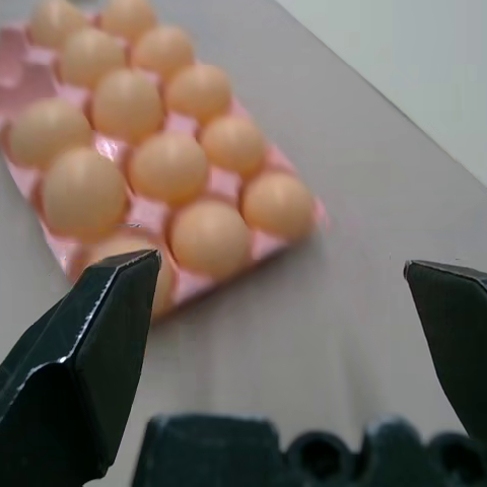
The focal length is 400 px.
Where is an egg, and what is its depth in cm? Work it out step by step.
Pixel: (50, 127)
Opposite edges: (9, 152), (81, 112)
Size in the image = √((81 − 9)² + (152 − 112)²) = 82 px
True size ≈ 4.1 cm
Depth = focal length × true size / size in the image = 400 × 4.1 / 82 = 20.0 cm
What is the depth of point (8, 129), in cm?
21.3
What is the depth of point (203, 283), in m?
0.186
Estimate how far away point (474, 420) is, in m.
0.074
